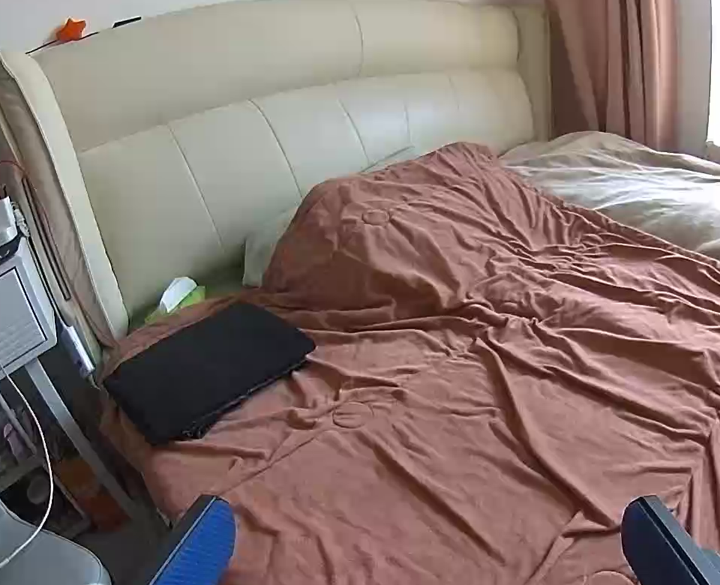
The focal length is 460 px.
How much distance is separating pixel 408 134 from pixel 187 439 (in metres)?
0.97

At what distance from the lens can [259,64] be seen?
3.142ft

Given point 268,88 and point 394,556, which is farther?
point 268,88

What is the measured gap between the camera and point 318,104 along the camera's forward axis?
42.24 inches

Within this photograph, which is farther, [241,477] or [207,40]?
[207,40]

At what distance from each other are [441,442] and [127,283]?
2.296 ft

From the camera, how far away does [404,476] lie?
18.88 inches

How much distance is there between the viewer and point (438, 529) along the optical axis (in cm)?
41.3

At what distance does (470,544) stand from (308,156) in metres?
0.90

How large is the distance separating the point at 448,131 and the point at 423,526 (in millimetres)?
1164

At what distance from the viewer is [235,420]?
60.3 cm

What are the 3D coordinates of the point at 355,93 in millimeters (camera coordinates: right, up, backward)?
(-25, 501, -1126)

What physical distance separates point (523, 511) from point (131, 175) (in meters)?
0.87

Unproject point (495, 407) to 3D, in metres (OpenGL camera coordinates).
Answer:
(0.162, -0.137, -0.544)

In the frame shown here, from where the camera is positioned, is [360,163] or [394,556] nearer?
[394,556]

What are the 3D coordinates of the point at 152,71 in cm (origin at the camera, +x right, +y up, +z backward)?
(-41.9, 44.8, -81.1)

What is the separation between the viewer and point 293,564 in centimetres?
40.2

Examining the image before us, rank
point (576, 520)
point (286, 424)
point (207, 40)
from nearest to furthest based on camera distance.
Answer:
point (576, 520)
point (286, 424)
point (207, 40)

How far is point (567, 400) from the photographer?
52.9cm

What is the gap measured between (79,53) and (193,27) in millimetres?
241

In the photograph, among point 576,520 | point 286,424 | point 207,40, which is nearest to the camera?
point 576,520

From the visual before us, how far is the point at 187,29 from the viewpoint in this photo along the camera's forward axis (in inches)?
32.42

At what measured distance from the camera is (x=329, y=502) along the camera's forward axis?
46.4 centimetres
